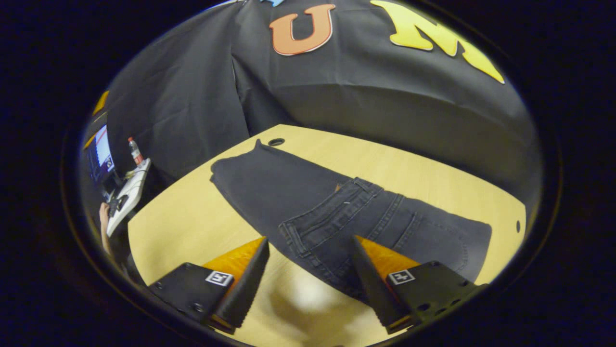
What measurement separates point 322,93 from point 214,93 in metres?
0.573

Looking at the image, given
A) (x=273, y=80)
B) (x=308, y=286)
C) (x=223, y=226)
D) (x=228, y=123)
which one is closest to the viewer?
(x=308, y=286)

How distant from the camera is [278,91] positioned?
0.504m

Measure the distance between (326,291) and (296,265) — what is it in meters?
0.059

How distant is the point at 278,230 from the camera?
0.729ft

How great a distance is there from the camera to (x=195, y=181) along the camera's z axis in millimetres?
379

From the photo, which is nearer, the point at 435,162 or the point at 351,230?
the point at 351,230

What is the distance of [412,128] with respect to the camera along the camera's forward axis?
1.118 ft

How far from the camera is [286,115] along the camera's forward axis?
58.3 centimetres

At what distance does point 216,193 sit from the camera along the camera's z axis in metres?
0.325

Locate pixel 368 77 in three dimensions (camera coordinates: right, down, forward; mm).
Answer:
(166, -314, 320)

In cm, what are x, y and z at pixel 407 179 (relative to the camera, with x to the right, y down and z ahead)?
(21.3, 0.5, 28.5)

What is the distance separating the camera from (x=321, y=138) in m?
0.489

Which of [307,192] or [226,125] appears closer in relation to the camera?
[307,192]

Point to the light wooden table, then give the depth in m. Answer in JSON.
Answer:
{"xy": [192, 222], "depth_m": 0.252}

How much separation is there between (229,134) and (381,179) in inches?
30.66

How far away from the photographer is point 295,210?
0.249 m
